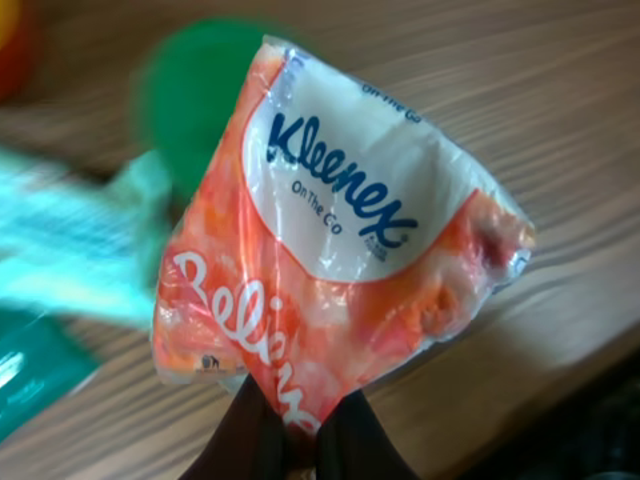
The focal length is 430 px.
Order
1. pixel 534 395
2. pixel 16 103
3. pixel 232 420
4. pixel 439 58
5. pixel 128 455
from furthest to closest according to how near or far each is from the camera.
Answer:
pixel 534 395, pixel 439 58, pixel 128 455, pixel 16 103, pixel 232 420

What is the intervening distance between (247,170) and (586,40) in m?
0.32

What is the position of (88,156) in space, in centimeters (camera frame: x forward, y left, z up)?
(20.7, 11.4, 4.1)

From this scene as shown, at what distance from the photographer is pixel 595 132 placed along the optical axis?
0.31 m

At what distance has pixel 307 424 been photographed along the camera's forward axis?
2.92 inches

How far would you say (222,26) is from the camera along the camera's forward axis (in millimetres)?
144

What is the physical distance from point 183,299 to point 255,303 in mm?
17

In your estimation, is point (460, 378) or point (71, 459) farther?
point (460, 378)

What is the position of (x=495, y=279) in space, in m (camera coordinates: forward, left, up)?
(0.074, -0.029, -0.007)

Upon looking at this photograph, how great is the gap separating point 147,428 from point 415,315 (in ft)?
0.68

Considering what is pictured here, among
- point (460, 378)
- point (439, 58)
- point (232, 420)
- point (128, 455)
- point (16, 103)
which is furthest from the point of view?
point (460, 378)

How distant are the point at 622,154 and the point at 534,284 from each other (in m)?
0.12

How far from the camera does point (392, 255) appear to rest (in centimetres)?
7.5

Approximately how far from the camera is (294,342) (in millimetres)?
77

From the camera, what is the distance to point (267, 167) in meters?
0.08

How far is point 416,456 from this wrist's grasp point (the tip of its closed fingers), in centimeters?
22.5

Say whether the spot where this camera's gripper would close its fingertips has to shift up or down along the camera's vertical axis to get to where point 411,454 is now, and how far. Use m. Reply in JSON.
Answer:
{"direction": "down", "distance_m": 0.104}

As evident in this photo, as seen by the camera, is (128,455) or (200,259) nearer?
(200,259)

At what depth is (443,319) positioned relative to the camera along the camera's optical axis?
0.07 metres

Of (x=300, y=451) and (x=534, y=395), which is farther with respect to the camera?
(x=534, y=395)

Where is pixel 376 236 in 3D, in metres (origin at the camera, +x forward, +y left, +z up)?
(0.076, -0.010, 0.001)

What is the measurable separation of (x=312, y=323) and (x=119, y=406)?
0.626 feet

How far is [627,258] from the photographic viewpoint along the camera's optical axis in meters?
0.33

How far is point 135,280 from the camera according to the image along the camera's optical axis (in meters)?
0.19

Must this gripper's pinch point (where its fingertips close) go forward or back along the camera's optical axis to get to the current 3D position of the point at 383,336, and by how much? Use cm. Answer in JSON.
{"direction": "back", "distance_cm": 2.0}

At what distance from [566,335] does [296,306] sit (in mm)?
304

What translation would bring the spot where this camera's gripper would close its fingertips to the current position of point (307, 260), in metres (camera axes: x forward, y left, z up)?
(-0.017, -0.003, 0.030)
